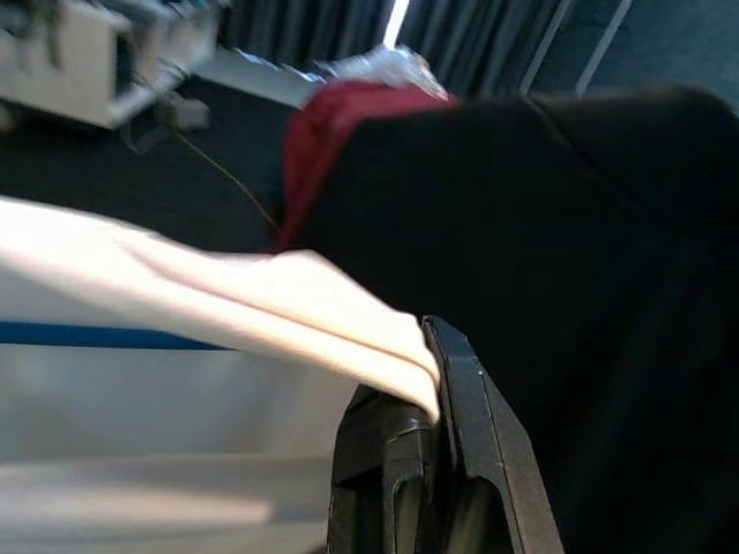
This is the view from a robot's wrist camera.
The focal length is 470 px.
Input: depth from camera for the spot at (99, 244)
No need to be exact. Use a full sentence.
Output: In this image, the depth of the spot at (99, 244) is roughly 8 cm.
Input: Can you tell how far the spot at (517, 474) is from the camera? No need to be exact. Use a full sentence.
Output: From the viewpoint of this photo, the spot at (517, 474) is 6 cm away.
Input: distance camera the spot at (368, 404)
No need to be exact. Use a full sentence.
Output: The spot at (368, 404) sits 8 cm from the camera.
